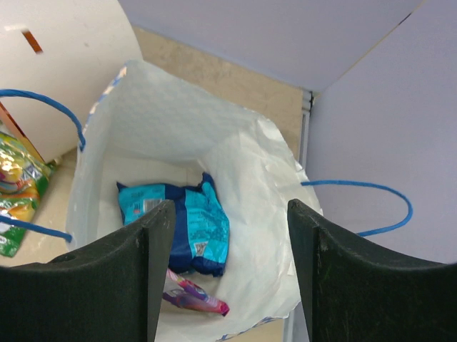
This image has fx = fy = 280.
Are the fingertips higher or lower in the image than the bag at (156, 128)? lower
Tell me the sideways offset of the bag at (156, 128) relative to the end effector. 0.104 m to the left
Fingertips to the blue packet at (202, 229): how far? 0.326 m
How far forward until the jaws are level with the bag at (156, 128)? 0.208 m
